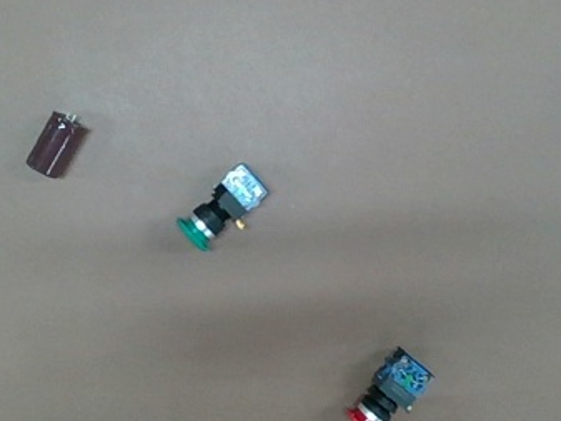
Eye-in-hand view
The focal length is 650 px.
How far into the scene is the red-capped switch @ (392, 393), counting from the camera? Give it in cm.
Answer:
56.7 centimetres or so.
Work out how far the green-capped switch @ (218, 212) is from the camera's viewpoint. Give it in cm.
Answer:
Its depth is about 54.7 centimetres.
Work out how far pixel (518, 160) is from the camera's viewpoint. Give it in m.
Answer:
Close to 0.580 metres.
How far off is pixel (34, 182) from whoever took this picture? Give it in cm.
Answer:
Close to 55.8 centimetres.
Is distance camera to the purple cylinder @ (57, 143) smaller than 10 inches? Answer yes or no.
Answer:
No.
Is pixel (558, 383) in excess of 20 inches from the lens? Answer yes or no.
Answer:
Yes.
